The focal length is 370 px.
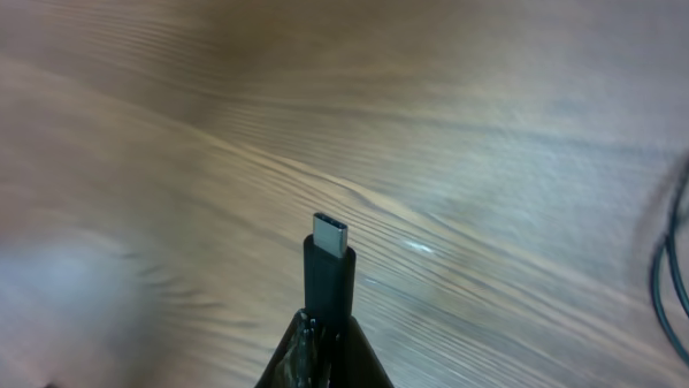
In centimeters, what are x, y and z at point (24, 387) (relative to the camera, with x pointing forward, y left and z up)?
(46.9, 41.6, -25.1)

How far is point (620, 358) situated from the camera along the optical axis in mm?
273

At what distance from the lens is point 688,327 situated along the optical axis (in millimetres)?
263

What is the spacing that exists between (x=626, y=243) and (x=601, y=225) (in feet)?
0.067

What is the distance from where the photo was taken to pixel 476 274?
0.309 metres

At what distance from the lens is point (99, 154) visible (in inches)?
18.01

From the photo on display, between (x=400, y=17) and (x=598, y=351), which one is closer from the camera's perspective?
(x=598, y=351)

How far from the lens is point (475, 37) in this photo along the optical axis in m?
0.325

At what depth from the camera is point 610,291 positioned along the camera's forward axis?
0.914 ft

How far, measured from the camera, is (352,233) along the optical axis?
0.345 metres

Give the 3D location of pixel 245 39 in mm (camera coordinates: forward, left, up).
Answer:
(402, 108, 167)

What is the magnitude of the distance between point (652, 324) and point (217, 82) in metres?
0.442

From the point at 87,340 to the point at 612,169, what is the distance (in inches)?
22.51

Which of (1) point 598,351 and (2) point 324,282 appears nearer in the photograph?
(2) point 324,282

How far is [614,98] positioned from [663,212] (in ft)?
0.298

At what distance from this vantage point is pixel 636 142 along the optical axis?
0.924 feet

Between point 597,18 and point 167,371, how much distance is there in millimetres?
525

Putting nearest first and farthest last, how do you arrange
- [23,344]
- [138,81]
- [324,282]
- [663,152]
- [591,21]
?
[324,282]
[663,152]
[591,21]
[138,81]
[23,344]

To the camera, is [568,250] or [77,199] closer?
[568,250]

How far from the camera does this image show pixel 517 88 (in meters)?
0.311

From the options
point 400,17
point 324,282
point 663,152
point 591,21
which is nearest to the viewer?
point 324,282

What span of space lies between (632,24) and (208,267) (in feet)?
1.417

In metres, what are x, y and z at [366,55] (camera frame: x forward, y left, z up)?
(0.356, -0.021, 0.131)
